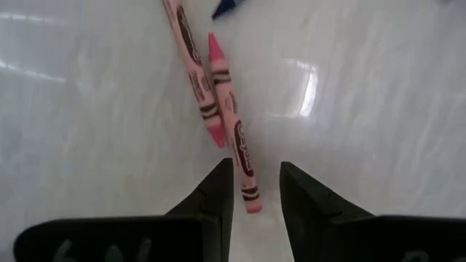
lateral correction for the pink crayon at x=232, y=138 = Left.
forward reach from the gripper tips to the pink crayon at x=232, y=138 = 1.1 cm.
